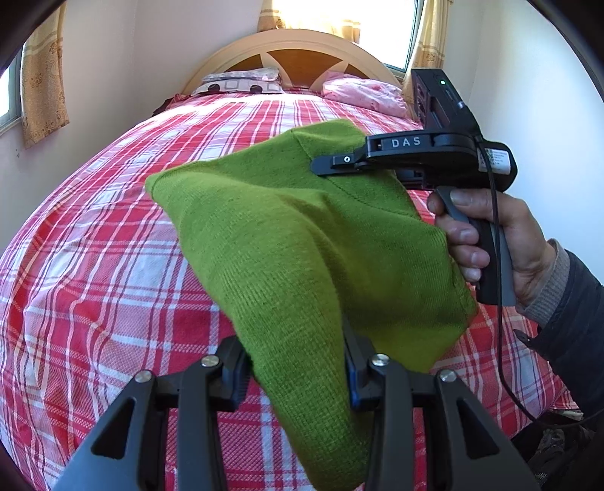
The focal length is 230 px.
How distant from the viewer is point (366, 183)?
0.540 ft

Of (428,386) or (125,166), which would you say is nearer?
(428,386)

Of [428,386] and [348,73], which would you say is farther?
[348,73]

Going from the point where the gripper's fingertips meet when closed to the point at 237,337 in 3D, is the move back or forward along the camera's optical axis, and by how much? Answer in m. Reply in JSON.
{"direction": "back", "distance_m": 0.037}

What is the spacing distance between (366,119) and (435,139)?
0.921 meters

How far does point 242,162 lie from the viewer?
18.7cm

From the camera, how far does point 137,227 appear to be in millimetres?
237

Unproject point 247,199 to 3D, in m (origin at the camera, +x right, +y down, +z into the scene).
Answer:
(-0.025, -0.031, 0.118)

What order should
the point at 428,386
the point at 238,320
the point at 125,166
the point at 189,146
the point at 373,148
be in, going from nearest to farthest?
the point at 428,386, the point at 238,320, the point at 373,148, the point at 125,166, the point at 189,146

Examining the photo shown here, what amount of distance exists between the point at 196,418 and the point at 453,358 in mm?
211

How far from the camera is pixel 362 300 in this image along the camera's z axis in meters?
0.136

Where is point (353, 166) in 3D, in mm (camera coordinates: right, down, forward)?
(43, -66, 155)

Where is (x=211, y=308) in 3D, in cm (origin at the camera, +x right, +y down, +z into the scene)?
(-6.9, 4.2, 17.9)

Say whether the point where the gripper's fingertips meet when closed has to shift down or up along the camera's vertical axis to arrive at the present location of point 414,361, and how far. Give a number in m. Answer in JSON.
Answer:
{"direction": "down", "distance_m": 0.040}

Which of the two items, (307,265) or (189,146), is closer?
(307,265)

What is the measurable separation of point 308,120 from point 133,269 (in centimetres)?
71.3

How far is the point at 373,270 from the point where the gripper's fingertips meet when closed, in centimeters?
5.9

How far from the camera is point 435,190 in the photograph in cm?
14.6

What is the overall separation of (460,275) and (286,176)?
156 mm

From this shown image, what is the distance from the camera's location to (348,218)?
14.7 cm

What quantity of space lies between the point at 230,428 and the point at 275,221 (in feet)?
0.447

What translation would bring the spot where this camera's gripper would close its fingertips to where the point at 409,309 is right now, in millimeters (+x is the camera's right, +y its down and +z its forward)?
(79, 1, 11)

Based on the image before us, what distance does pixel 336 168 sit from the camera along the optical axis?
0.537 feet

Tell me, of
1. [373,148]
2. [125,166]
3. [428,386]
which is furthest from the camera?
[125,166]

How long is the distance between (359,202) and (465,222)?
8.3cm

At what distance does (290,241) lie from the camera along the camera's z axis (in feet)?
0.332

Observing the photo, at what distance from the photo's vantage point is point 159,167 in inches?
13.98
